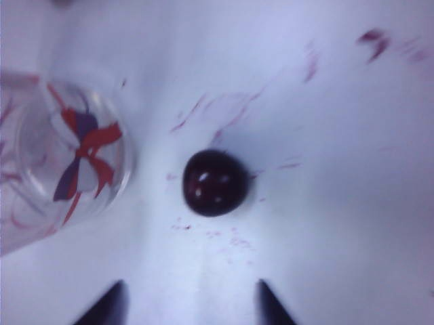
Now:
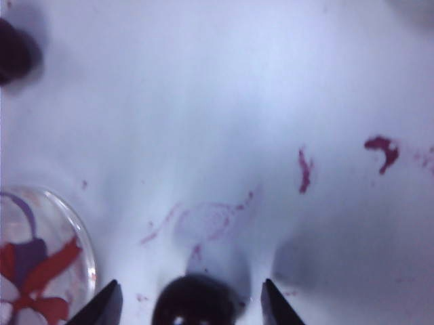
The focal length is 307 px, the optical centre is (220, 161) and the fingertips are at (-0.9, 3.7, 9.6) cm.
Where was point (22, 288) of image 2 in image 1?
[82, 142]
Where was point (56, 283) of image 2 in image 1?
[105, 151]
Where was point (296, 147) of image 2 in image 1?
[304, 44]
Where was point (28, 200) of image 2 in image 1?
[81, 89]
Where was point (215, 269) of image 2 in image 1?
[232, 150]
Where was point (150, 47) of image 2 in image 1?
out of view
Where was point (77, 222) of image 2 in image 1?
[117, 115]
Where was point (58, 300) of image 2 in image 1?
[106, 165]
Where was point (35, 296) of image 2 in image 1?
[91, 152]
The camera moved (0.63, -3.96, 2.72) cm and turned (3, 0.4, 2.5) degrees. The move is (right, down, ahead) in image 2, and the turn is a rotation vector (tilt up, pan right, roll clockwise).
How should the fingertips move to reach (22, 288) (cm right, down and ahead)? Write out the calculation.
Match in image 1: (82, 142)
Lens distortion: small
Corrected for the turn = (82, 142) rotated by (-3, -0.4, -2.5) degrees = (79, 164)
Shift in y = 164 − 288 = -124 px
Pixels from centre = 164 − 161 = 3 px
Depth = (focal length × move down − pixels from centre × move ahead) / shift = (307 × (-3.96) − 3 × 2.72) / (-124) = (-1215.72 − 8.16) / (-124) = -1223.88 / (-124) = 9.9 cm
Right of the camera = (x − centre x) × depth / focal length = (22 − 220) × 9.9 / 307 = -6.4 cm
Down from the camera = (y − centre y) × depth / focal length = (288 − 161) × 9.9 / 307 = 4.1 cm
From the fingertips = (right, down, depth) − fingertips = (-6.4, 4.1, 9.9) − (-0.9, 3.7, 9.6) = (-5.5, 0.4, 0.3) cm
Between the fingers? no
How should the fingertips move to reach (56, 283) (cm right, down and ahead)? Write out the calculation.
Match in image 1: (105, 151)
Lens distortion: small
Corrected for the turn = (105, 151) rotated by (-3, -0.4, -2.5) degrees = (103, 172)
Shift in y = 172 − 283 = -111 px
Pixels from centre = 172 − 161 = 11 px
Depth = (focal length × move down − pixels from centre × move ahead) / shift = (307 × (-3.96) − 11 × 2.72) / (-111) = (-1215.72 − 29.92) / (-111) = -1245.64 / (-111) = 11.2 cm
Right of the camera = (x − centre x) × depth / focal length = (56 − 220) × 11.2 / 307 = -6.0 cm
Down from the camera = (y − centre y) × depth / focal length = (283 − 161) × 11.2 / 307 = 4.5 cm
From the fingertips = (right, down, depth) − fingertips = (-6.0, 4.5, 11.2) − (-0.9, 3.7, 9.6) = (-5.1, 0.8, 1.6) cm
Between the fingers? no
